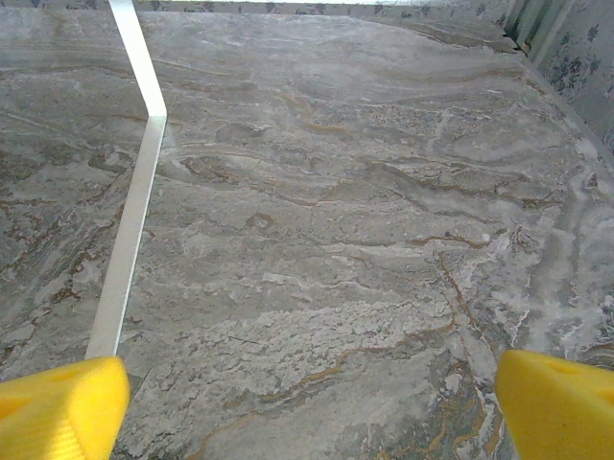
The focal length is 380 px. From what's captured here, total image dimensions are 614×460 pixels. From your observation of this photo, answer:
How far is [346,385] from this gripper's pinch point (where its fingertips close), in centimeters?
6.8

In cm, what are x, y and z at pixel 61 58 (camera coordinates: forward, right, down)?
(29.7, -19.7, -13.8)

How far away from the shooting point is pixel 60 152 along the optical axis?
230mm

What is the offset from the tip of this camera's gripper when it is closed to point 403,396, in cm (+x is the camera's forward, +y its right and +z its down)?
(5.8, 3.8, 3.2)

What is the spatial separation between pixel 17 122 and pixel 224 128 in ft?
0.449

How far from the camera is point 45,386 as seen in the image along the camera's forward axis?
74 mm

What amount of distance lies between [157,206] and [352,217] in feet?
0.355

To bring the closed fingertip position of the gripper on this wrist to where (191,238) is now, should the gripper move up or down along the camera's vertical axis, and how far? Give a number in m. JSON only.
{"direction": "up", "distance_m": 0.031}

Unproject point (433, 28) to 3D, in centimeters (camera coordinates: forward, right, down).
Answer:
(36.5, 12.3, -19.9)

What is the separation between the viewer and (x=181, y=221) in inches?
7.93

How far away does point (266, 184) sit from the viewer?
22.2cm

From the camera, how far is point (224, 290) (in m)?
0.177

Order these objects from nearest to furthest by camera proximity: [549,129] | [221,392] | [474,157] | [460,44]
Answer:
[221,392], [474,157], [549,129], [460,44]

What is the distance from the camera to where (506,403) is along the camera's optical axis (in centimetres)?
9.1

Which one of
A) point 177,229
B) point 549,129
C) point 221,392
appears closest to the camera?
point 221,392

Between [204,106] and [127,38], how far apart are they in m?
0.065

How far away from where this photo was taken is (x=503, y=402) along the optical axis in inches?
3.63

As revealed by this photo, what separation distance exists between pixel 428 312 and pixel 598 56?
0.338m

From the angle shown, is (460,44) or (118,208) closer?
(118,208)

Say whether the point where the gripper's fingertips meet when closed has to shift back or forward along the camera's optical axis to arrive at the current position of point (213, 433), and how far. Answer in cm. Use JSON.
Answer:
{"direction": "forward", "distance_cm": 4.7}

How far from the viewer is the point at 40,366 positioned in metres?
0.152

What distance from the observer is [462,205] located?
0.720ft

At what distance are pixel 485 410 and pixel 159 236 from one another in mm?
171

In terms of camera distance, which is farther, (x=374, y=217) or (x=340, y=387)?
(x=374, y=217)

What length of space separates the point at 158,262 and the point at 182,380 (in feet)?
0.201

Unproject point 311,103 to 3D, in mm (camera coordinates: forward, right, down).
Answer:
(275, 2, -94)
